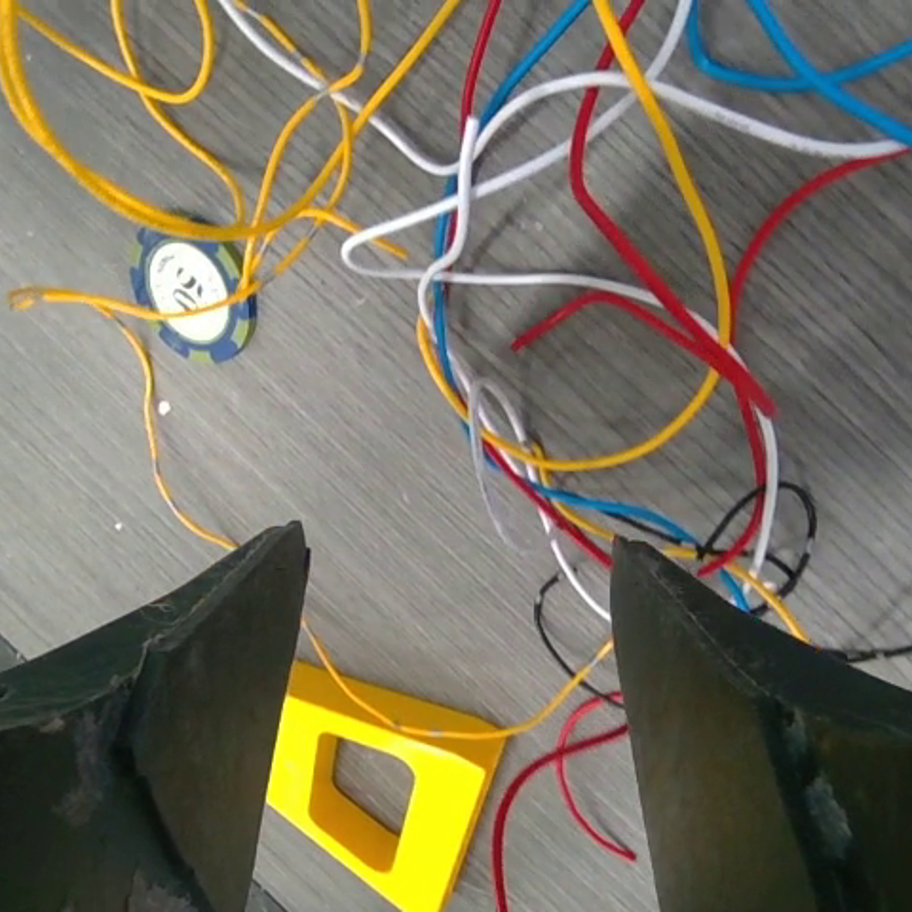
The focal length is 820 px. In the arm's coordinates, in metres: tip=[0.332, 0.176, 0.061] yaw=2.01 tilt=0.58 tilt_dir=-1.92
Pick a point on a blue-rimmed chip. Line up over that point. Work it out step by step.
Blue-rimmed chip: pixel (183, 270)
Spot straight below the gripper: (549, 440)
Gap right in the image ≈ -0.100 m
Gap up in the image ≈ 0.029 m
Image right, in the arm's axes = (cos(yaw), sin(yaw)) = (cos(2.01), sin(2.01)) = (-0.425, 0.905)
Image up, in the arm's axes = (-sin(yaw), cos(yaw)) = (-0.905, -0.425)
Move = gap right * image right + gap up * image up = -0.100 * (-0.425, 0.905) + 0.029 * (-0.905, -0.425) = (0.016, -0.103) m
Goal = tip + move = (0.332, 0.176) + (0.016, -0.103) = (0.348, 0.073) m
Length of the move = sqrt(0.016^2 + (-0.103)^2) = 0.104 m
Lined up before moving (within 0.02 m)? 0.104 >= 0.02, so no
